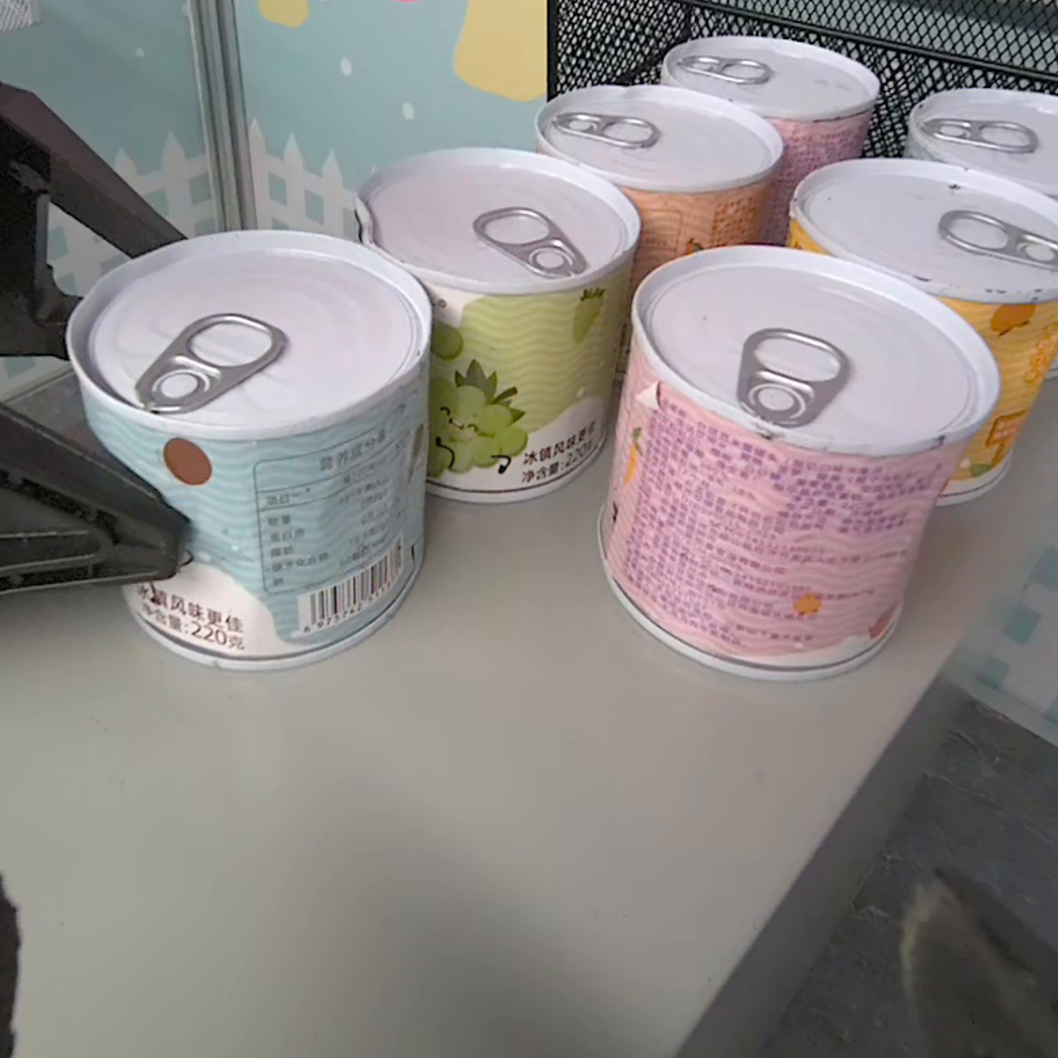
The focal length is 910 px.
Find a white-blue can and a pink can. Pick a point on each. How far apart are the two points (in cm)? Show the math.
White-blue can: at (249, 343), depth ≈ 19.1 cm
Pink can: at (809, 382), depth ≈ 18.3 cm
Gap across the image ≈ 11.4 cm
Depth gap = 19.1 - 18.3 = 0.8 cm
Straight-line distance = √(gap across the image² + depth gap²) = √(11.4² + 0.8²) = 11.4 cm
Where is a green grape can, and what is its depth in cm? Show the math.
Pixel: (511, 230)
Edge pixels: (478, 149), (568, 479)
Size in pixels = √((568 - 478)² + (479 - 149)²) = 342 px
Actual size ≈ 9.3 cm
Distance = focal length · actual size / size in pixels = 910 · 9.3 / 342 = 24.7 cm
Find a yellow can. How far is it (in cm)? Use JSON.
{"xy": [954, 230], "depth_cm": 23.9}
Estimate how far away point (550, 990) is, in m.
0.153
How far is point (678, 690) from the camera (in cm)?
20.0
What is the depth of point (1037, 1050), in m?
0.074
